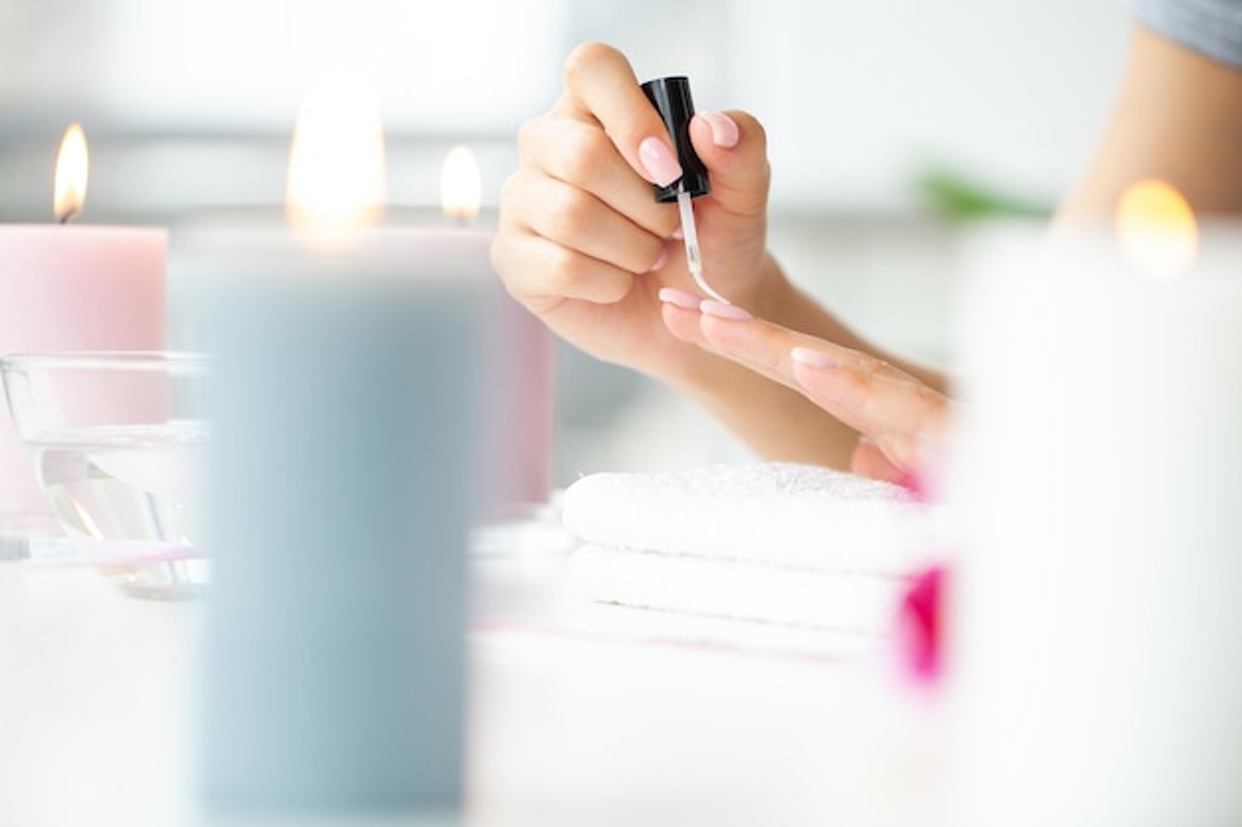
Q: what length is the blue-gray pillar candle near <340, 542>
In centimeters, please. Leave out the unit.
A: 12.6
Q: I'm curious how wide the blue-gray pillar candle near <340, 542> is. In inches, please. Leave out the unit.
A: 2.3
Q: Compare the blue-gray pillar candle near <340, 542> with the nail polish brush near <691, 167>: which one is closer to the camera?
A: blue-gray pillar candle
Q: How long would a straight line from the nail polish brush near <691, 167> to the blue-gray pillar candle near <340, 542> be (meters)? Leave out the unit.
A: 0.446
